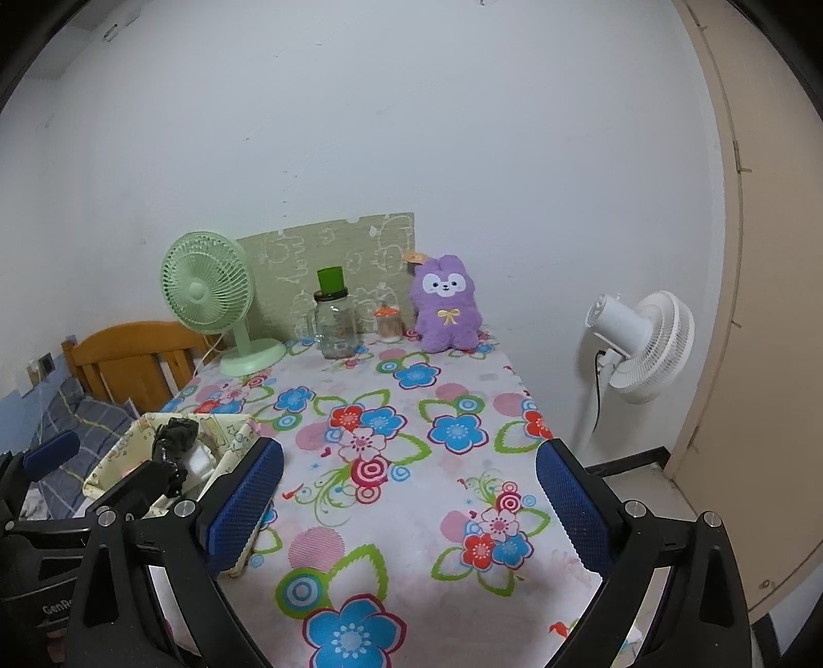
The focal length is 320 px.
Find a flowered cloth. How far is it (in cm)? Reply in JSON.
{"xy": [412, 541], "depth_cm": 26.8}
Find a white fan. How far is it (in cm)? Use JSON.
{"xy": [649, 339], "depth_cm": 57.1}
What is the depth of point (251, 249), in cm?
69.8
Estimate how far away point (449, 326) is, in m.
0.63
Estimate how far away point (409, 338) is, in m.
0.72
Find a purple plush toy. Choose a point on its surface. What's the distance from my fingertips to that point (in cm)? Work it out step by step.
Where the fingertips would meet: at (411, 439), depth: about 12.9 cm
Purple plush toy: at (450, 321), depth: about 63.0 cm
Ahead = object depth - fingertip depth = 63.0 - 12.9 = 50.1 cm
Right of the fingertips: about 8.2 cm
Down from the fingertips: about -9.8 cm
Total distance = sqrt(ahead^2 + right^2 + down^2) = sqrt(50.1^2 + 8.2^2 + (-9.8)^2) = 51.7 cm
